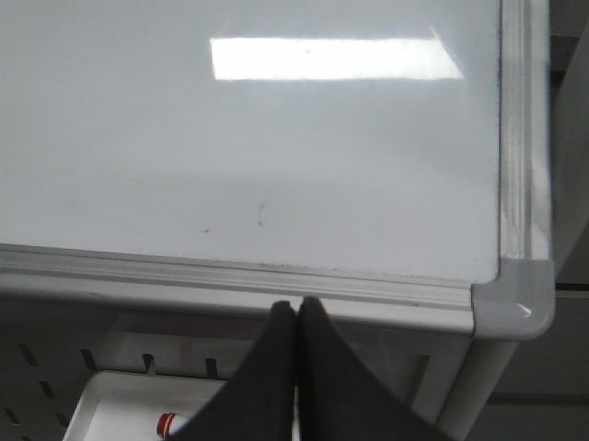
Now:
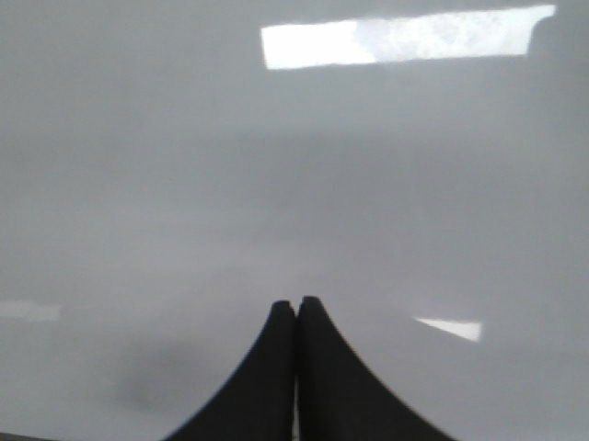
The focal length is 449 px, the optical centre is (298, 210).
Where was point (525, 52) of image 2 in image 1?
out of view
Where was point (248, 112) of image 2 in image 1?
out of view
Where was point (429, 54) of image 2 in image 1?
out of view
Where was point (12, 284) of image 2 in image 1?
out of view
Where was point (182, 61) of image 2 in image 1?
out of view
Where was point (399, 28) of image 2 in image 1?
out of view
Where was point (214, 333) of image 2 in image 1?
[149, 153]
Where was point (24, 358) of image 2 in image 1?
out of view
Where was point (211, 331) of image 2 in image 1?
[146, 151]
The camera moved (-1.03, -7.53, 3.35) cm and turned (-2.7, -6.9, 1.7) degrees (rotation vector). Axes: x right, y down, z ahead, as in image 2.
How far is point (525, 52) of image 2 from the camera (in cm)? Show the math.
In image 1: out of view, so can't triangulate
Depth by eye ≈ 15.7 cm
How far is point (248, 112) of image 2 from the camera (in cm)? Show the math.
In image 1: out of view, so can't triangulate
Depth by eye ≈ 16.8 cm
